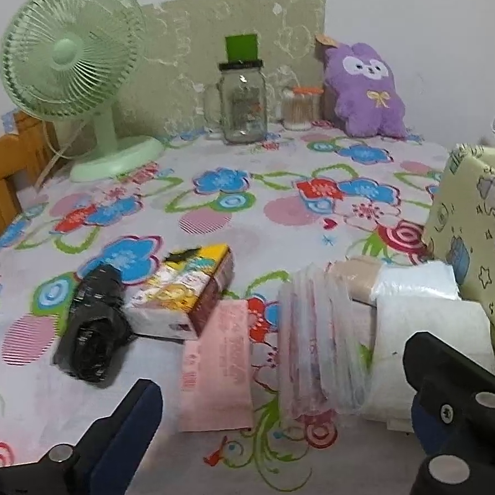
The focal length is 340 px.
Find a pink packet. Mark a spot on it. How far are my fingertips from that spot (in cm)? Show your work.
Where the fingertips would meet: at (284, 378), depth ≈ 13.1 cm
Pink packet: at (215, 383), depth ≈ 17.5 cm
Ahead = object depth − fingertip depth = 17.5 − 13.1 = 4.4 cm
Right of the fingertips ≈ -3.7 cm
Down from the fingertips ≈ 1.5 cm
Total distance = √(ahead² + right² + down²) = √(4.4² + (-3.7)² + 1.5²) = 5.9 cm
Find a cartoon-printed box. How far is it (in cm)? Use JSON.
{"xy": [175, 304], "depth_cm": 18.9}
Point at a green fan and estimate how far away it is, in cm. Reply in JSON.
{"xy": [73, 44], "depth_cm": 28.0}
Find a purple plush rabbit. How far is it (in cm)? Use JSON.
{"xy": [369, 104], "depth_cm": 51.6}
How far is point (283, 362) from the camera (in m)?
0.18
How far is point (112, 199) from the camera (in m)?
0.39
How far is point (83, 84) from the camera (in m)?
0.33
